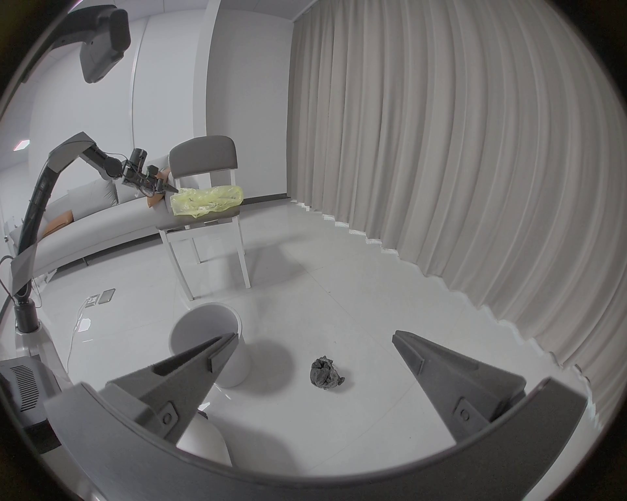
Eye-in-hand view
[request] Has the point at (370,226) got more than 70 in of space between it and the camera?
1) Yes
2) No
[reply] 2
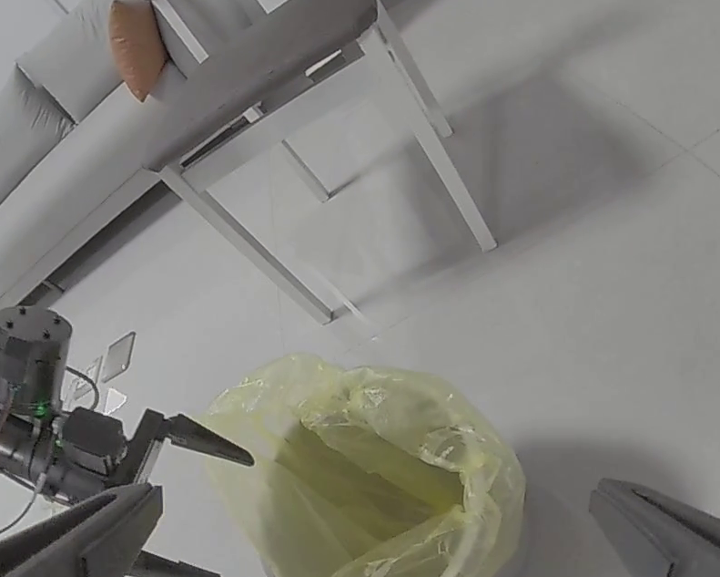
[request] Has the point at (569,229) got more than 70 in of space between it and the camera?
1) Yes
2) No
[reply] 2
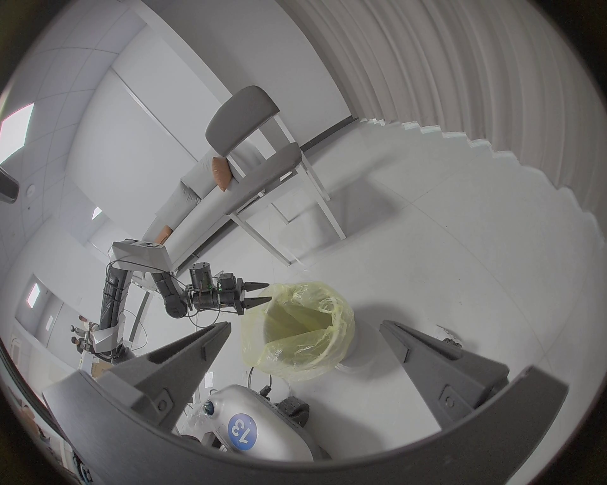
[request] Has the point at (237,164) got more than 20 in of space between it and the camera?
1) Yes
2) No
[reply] 1
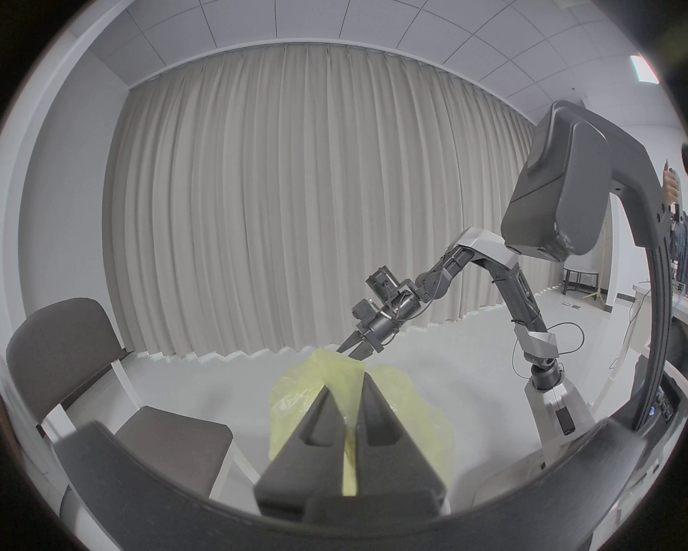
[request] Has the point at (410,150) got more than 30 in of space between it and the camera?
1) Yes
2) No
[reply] 1
